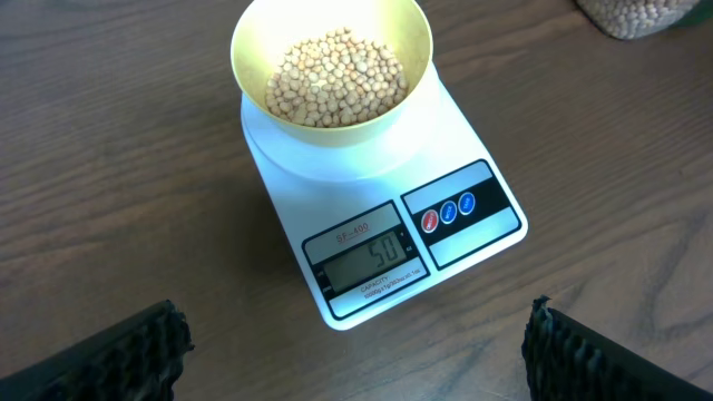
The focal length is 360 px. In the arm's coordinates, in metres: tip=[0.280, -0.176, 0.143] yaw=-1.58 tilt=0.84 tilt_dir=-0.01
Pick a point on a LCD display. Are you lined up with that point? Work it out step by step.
LCD display: at (368, 258)
Going straight down, the gripper lands at: (356, 340)
Gap right in the picture ~ 0.007 m
Gap up in the picture ~ 0.049 m
Picture right, in the arm's axes = (cos(yaw), sin(yaw)) = (cos(-1.58), sin(-1.58)) = (-0.009, -1.000)
Picture up, in the arm's axes = (-sin(yaw), cos(yaw)) = (1.000, -0.009)
Move = gap right * picture right + gap up * picture up = 0.007 * (-0.009, -1.000) + 0.049 * (1.000, -0.009) = (0.049, -0.007) m
New position = tip + move = (0.280, -0.176) + (0.049, -0.007) = (0.329, -0.183) m
Length of the move = sqrt(0.049**2 + (-0.007)**2) = 0.049 m
Lined up (within 0.02 m)? 0.049 >= 0.02, so no
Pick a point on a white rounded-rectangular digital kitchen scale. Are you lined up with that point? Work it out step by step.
White rounded-rectangular digital kitchen scale: at (474, 241)
Going straight down, the gripper lands at: (356, 340)
Gap right in the picture ~ 0.077 m
Gap up in the picture ~ 0.062 m
Picture right, in the arm's axes = (cos(yaw), sin(yaw)) = (cos(-1.58), sin(-1.58)) = (-0.009, -1.000)
Picture up, in the arm's axes = (-sin(yaw), cos(yaw)) = (1.000, -0.009)
Move = gap right * picture right + gap up * picture up = 0.077 * (-0.009, -1.000) + 0.062 * (1.000, -0.009) = (0.061, -0.078) m
New position = tip + move = (0.280, -0.176) + (0.061, -0.078) = (0.341, -0.254) m
Length of the move = sqrt(0.061**2 + (-0.078)**2) = 0.099 m
Lined up (within 0.02 m)? 0.099 >= 0.02, so no
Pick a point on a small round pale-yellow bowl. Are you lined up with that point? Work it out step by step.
Small round pale-yellow bowl: at (414, 56)
Going straight down, the gripper lands at: (356, 340)
Gap right in the picture ~ 0.035 m
Gap up in the picture ~ 0.170 m
Picture right, in the arm's axes = (cos(yaw), sin(yaw)) = (cos(-1.58), sin(-1.58)) = (-0.009, -1.000)
Picture up, in the arm's axes = (-sin(yaw), cos(yaw)) = (1.000, -0.009)
Move = gap right * picture right + gap up * picture up = 0.035 * (-0.009, -1.000) + 0.170 * (1.000, -0.009) = (0.170, -0.037) m
New position = tip + move = (0.280, -0.176) + (0.170, -0.037) = (0.450, -0.213) m
Length of the move = sqrt(0.170**2 + (-0.037)**2) = 0.174 m
Lined up (within 0.02 m)? 0.174 >= 0.02, so no
